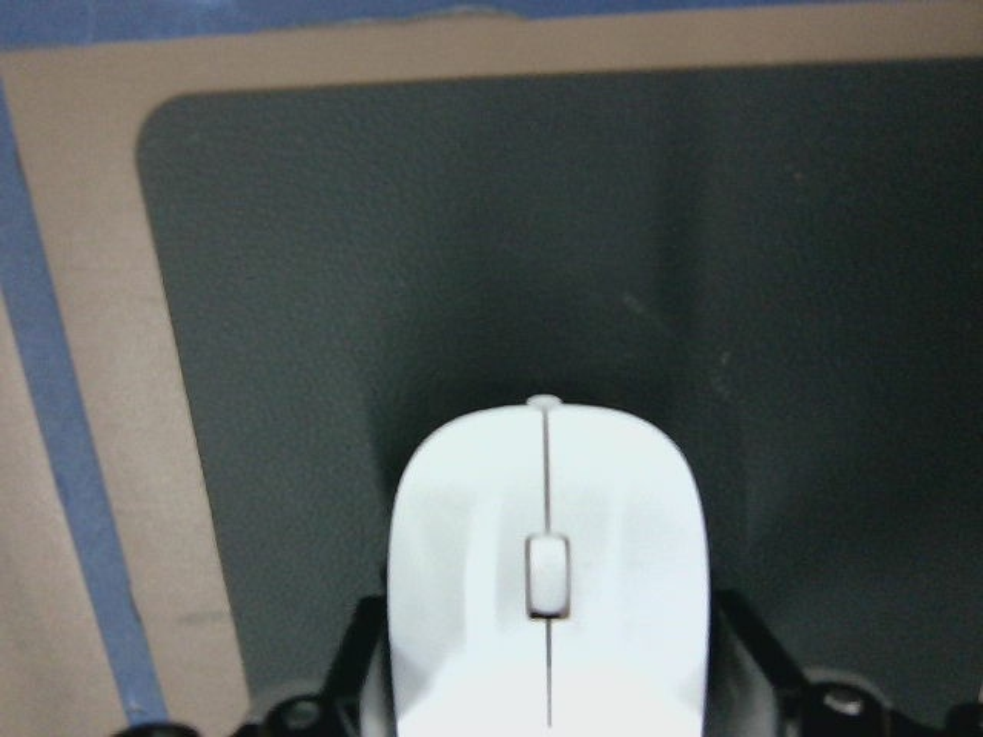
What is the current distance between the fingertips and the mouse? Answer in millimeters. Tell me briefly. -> I'd put it at 32 mm.
